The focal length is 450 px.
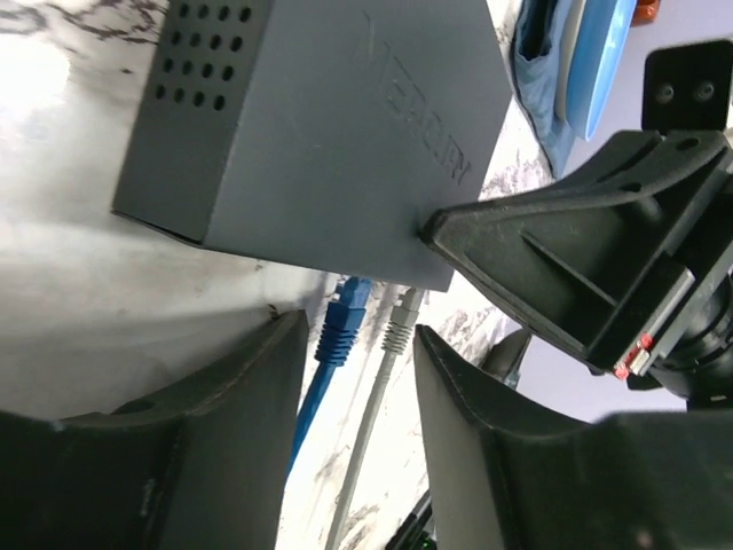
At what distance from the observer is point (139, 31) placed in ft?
0.257

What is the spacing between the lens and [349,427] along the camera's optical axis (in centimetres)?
22.7

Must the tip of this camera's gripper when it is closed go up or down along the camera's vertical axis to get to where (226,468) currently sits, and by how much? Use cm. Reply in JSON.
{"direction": "down", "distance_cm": 1.8}

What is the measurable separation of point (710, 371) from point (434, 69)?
20.2 cm

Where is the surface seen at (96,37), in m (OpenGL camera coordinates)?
(-0.045, 0.040, -0.073)

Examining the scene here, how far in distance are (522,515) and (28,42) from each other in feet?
0.308

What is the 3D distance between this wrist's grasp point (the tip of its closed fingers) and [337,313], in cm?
0.9

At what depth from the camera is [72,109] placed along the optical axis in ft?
0.239

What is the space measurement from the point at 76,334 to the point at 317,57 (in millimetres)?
70

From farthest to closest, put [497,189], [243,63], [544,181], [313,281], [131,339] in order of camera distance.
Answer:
[544,181], [497,189], [313,281], [131,339], [243,63]

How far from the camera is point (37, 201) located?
7.2 centimetres

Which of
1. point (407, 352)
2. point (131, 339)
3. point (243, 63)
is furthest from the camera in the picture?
point (407, 352)

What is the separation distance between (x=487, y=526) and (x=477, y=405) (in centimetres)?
2.1

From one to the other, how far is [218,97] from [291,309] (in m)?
0.084

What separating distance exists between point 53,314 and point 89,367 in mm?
15

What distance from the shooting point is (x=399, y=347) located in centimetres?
20.9

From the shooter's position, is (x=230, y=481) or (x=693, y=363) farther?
(x=693, y=363)

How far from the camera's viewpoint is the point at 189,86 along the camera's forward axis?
77mm

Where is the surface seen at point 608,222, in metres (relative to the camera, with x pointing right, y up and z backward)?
(0.094, 0.023, -0.175)

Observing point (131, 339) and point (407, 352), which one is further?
point (407, 352)

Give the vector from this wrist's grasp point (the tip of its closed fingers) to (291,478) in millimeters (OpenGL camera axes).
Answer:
(-26, -64, -37)

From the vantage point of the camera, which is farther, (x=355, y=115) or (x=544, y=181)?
(x=544, y=181)

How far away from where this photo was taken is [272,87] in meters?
0.076

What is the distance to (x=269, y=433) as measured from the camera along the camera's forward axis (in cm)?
12.1

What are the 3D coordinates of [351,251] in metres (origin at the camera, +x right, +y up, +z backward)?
(-0.005, 0.008, -0.118)

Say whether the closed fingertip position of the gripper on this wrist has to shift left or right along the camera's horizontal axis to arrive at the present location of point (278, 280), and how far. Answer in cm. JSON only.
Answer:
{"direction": "left", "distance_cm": 2.1}

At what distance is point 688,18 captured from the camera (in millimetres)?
588
